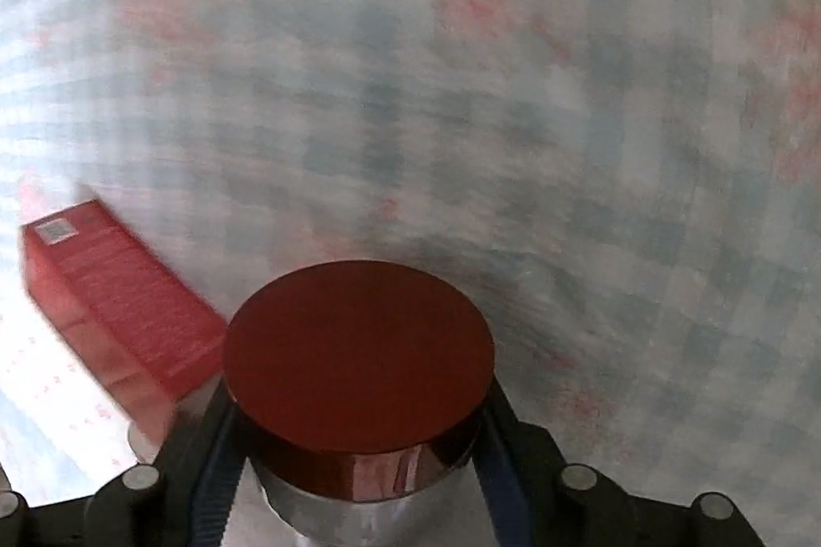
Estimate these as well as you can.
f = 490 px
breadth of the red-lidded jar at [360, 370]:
5 cm
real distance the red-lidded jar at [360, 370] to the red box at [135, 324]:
10 cm
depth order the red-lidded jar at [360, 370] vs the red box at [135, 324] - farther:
the red box
